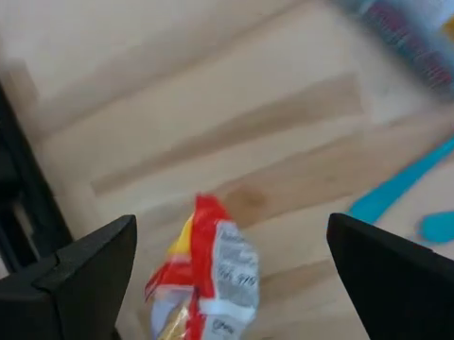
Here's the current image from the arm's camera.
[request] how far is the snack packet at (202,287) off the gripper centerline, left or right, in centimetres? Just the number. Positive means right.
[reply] -1.1
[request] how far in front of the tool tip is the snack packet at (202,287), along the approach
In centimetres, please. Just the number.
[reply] 6.6
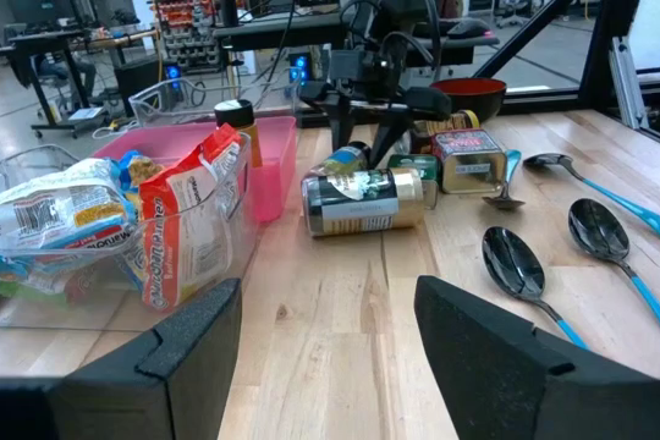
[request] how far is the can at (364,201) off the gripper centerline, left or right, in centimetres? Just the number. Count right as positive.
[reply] 5.5
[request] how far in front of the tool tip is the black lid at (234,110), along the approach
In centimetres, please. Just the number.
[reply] 36.6
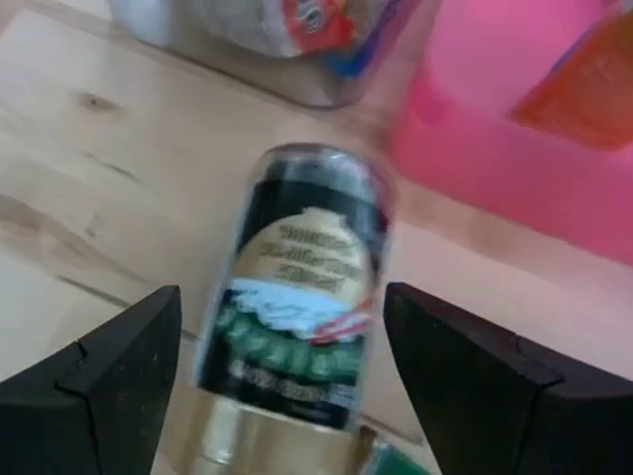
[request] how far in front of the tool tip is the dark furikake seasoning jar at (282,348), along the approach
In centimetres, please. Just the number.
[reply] 1.5
